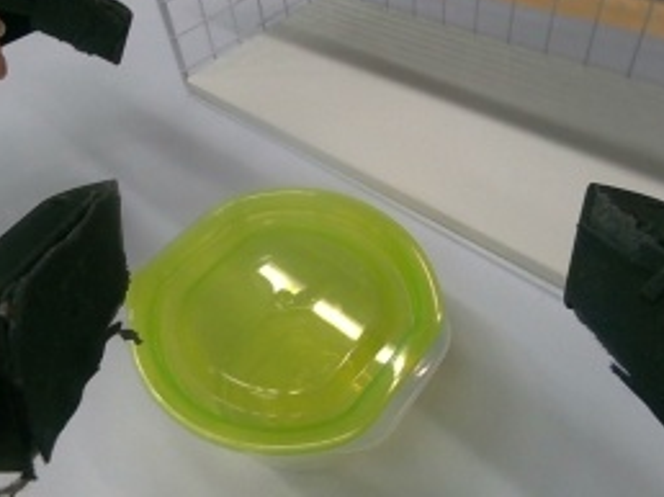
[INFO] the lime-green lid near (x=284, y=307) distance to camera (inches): 7.8
